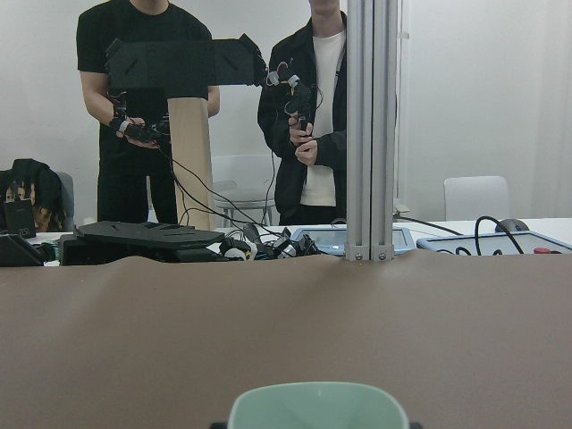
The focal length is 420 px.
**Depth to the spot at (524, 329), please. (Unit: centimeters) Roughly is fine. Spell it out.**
Thirty-nine centimetres

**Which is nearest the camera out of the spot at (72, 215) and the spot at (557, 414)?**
The spot at (557, 414)

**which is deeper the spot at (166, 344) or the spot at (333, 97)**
The spot at (333, 97)

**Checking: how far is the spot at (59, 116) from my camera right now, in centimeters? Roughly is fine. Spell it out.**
Two hundred forty-three centimetres

